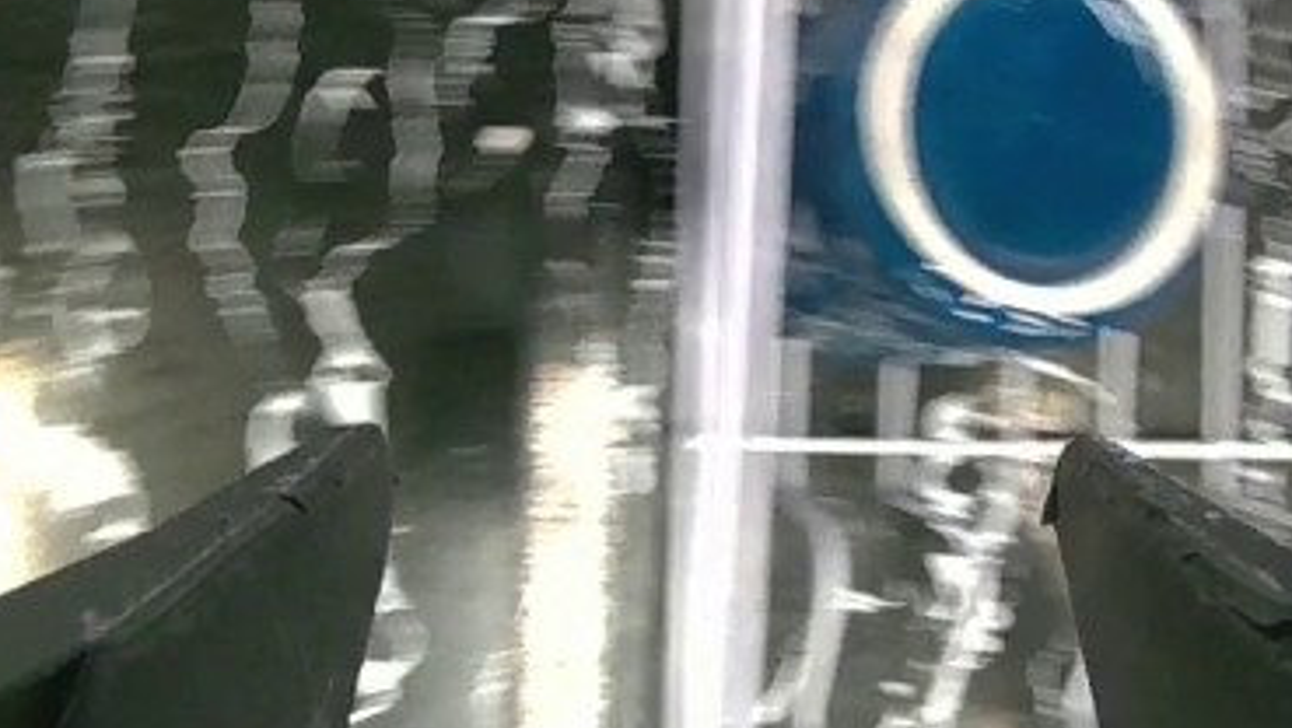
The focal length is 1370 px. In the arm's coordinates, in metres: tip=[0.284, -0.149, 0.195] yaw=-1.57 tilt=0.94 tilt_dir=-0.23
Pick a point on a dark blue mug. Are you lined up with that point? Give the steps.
Dark blue mug: at (1006, 113)
Spot straight below the gripper: (503, 403)
Gap right in the picture ≈ 0.079 m
Gap up in the picture ≈ 0.057 m
Picture right, in the arm's axes = (cos(yaw), sin(yaw)) = (cos(-1.57), sin(-1.57)) = (0.001, -1.000)
Picture up, in the arm's axes = (-sin(yaw), cos(yaw)) = (1.000, 0.001)
Move = gap right × picture right + gap up × picture up = 0.079 × (0.001, -1.000) + 0.057 × (1.000, 0.001) = (0.057, -0.079) m
Target = tip + move = (0.284, -0.149) + (0.057, -0.079) = (0.341, -0.228) m
Length of the move = √(0.057² + (-0.079)²) = 0.097 m
Lined up (within 0.02 m)? 0.097 ≥ 0.02, so no
